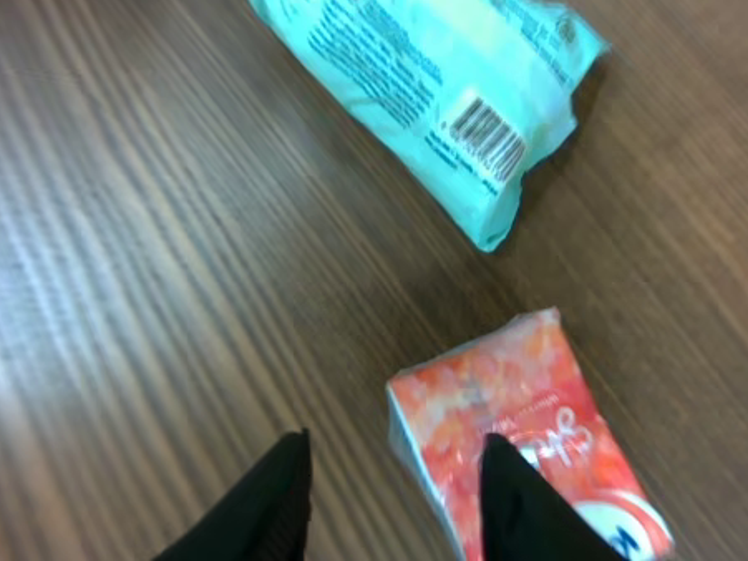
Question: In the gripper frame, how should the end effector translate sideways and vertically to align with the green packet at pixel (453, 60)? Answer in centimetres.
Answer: 1.6cm right and 5.9cm up

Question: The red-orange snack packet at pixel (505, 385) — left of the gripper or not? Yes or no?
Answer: No

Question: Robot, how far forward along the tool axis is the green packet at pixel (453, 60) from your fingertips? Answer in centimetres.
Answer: 9.4cm

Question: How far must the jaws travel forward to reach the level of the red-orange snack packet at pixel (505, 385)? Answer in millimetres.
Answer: 44mm

